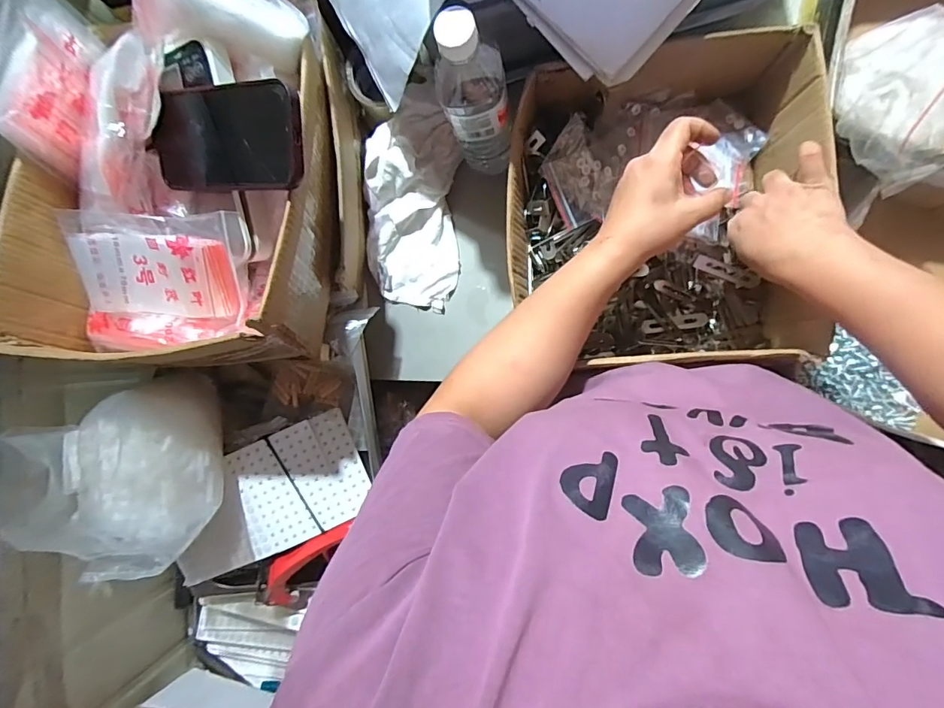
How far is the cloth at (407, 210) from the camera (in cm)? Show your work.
Endpoints: (413, 82), (413, 306)
Real span ≈ 28.0 cm
Apparent span = 306 - 82 = 224 px
Focal length ≈ 450 px
Distance from the camera = focal length · real span / apparent span = 450 · 28.0 / 224 = 56.2 cm
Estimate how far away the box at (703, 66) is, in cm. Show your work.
Endpoints: (679, 39), (679, 361)
Real span ≈ 33.1 cm
Apparent span = 361 - 39 = 322 px
Distance from the camera = focal length · real span / apparent span = 450 · 33.1 / 322 = 46.3 cm
